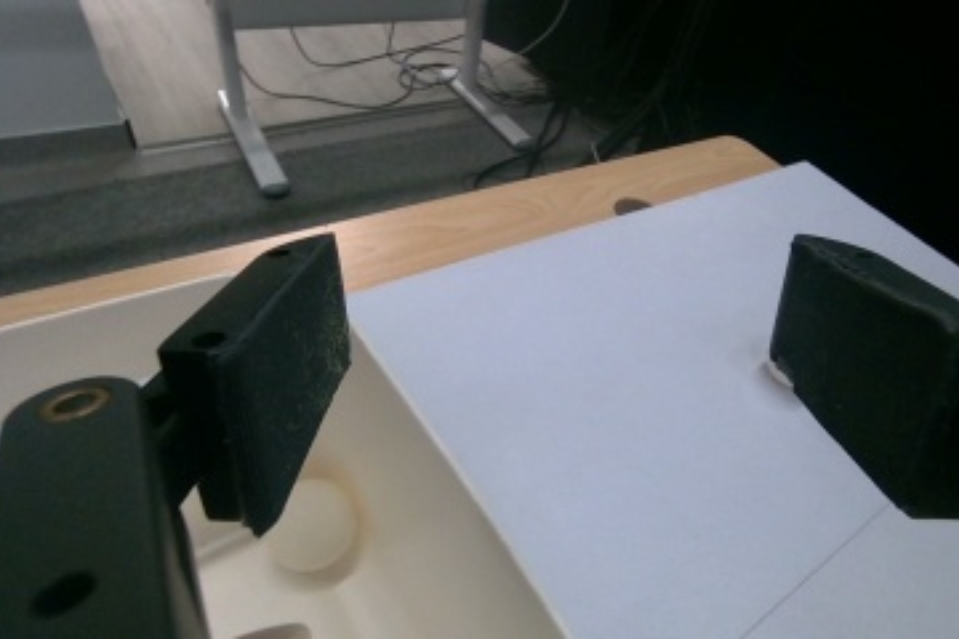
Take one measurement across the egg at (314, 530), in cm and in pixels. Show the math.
Physical size ~ 4.4 cm
Opposite edges: (291, 570), (340, 488)
Size in pixels = sqrt((340 - 291)**2 + (570 - 488)**2) = 96 px
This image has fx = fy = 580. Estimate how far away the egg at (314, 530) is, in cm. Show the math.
Distance from the camera = focal length * physical size / size in pixels = 580 * 4.4 / 96 = 26.6 cm
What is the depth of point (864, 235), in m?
0.583
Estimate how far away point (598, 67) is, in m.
1.886
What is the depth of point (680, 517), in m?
0.326
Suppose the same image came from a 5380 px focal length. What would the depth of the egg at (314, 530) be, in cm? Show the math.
Distance from the camera = focal length * physical size / size in pixels = 5380 * 4.4 / 96 = 246.6 cm
